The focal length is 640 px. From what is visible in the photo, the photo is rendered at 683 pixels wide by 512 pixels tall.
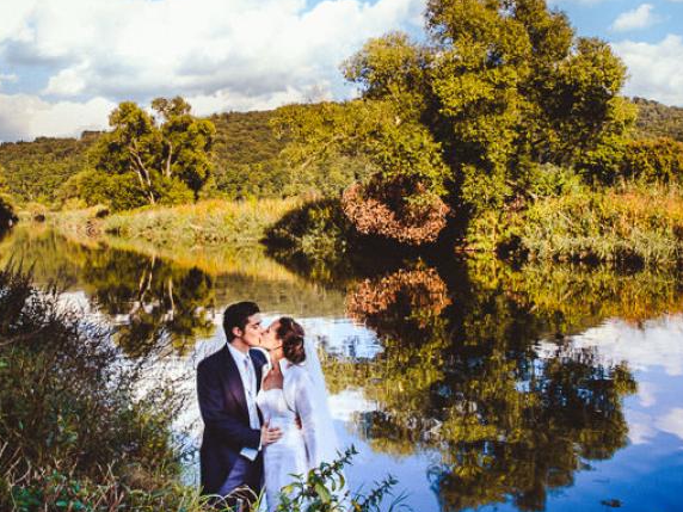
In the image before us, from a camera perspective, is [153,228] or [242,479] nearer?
[242,479]

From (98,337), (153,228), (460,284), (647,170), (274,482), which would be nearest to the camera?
(274,482)

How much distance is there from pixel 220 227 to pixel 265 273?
15830 mm

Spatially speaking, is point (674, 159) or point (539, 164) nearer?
point (539, 164)

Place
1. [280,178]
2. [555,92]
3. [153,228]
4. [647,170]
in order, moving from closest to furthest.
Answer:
[555,92] < [647,170] < [153,228] < [280,178]

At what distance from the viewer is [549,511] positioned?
5215 mm

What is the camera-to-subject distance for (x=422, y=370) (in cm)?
893

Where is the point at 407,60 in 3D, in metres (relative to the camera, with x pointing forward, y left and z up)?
(22.41, -2.25, 6.79)

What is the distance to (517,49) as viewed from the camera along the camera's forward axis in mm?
20952

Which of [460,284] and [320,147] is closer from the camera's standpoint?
[460,284]

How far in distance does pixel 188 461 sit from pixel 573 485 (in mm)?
3220

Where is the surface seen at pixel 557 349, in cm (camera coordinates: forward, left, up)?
(1001, -315, -137)

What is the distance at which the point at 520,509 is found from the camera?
5225 millimetres

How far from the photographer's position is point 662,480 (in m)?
5.81

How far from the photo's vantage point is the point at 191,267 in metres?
22.0

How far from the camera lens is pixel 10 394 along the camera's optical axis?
14.4 ft

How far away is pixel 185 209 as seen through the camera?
4051 centimetres

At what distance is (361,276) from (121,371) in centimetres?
1237

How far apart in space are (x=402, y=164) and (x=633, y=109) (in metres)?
8.79

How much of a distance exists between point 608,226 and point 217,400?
18.1 metres

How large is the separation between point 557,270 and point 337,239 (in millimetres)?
10961

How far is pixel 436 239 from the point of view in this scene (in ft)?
78.3

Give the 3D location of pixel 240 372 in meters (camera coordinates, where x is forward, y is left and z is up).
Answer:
(4.24, 0.67, -0.77)
